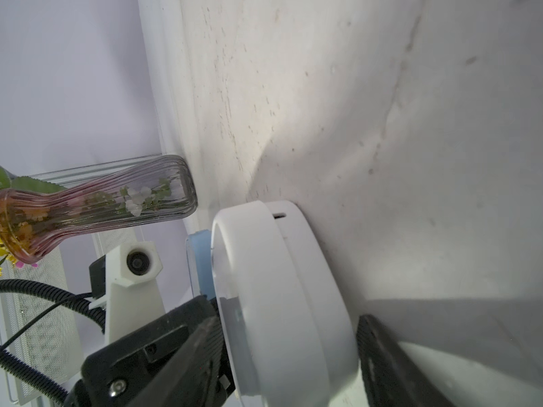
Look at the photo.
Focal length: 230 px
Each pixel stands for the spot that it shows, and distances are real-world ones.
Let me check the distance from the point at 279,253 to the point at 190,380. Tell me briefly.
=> Estimated: 47 mm.
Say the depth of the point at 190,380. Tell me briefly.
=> Estimated at 70 mm.
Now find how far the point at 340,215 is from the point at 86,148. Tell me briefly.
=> Around 797 mm, point to point.
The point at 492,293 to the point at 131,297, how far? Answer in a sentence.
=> That's roughly 223 mm.
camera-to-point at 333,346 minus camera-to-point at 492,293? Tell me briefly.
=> Something like 32 mm.
